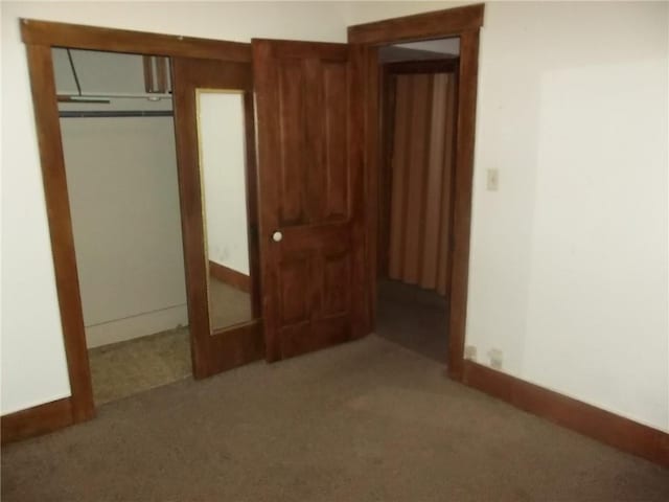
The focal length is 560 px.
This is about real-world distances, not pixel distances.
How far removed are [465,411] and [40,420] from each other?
219 centimetres

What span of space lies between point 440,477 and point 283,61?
236 cm

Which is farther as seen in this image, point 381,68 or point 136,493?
point 381,68

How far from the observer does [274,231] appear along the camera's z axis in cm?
339

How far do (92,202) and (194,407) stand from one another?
1.58 metres

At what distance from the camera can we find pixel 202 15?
2.99 meters

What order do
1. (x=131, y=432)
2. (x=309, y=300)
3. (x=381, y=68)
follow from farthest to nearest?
(x=381, y=68) → (x=309, y=300) → (x=131, y=432)

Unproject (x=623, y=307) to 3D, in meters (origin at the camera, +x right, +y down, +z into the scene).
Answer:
(1.32, 0.26, 2.56)

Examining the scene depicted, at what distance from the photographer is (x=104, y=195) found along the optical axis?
374cm

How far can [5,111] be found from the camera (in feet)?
8.07

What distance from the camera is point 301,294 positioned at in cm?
362

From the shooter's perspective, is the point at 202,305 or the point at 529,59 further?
the point at 202,305

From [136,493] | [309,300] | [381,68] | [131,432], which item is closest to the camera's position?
[136,493]

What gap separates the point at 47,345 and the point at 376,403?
1.73 m

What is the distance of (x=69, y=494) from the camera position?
93.4 inches

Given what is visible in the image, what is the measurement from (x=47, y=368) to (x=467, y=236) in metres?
2.30

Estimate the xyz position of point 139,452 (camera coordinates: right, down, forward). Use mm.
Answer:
(-929, 958, 2666)

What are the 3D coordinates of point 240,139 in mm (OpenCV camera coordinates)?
(-565, -673, 3383)

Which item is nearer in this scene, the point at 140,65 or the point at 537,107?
the point at 537,107

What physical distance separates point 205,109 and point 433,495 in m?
2.30

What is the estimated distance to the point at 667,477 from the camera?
2.46 metres

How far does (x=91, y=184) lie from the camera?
367 centimetres

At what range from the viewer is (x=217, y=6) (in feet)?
9.97
